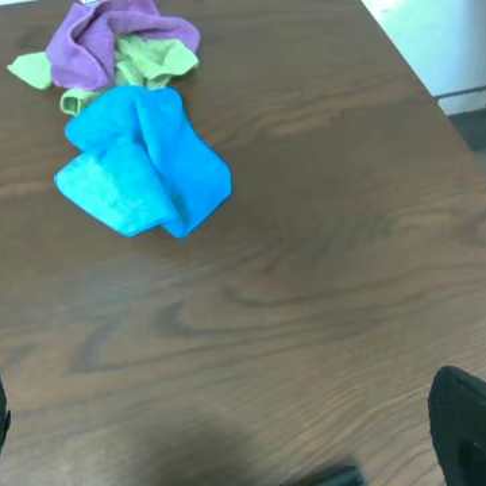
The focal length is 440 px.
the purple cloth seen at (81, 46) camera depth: 507mm
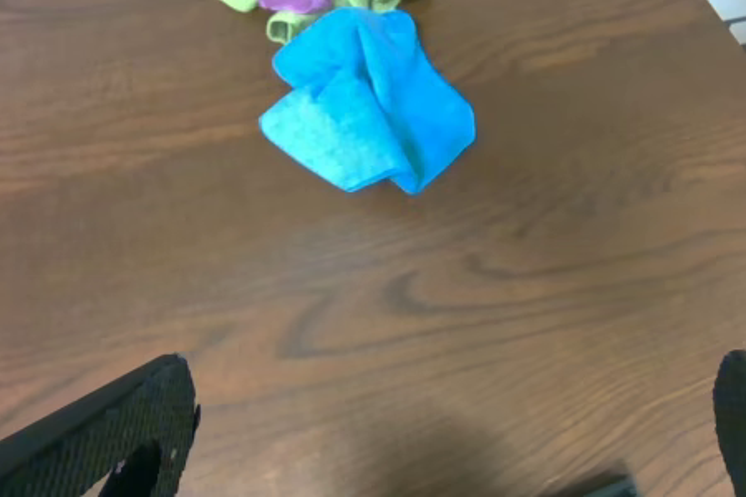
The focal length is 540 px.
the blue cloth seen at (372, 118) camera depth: 479mm
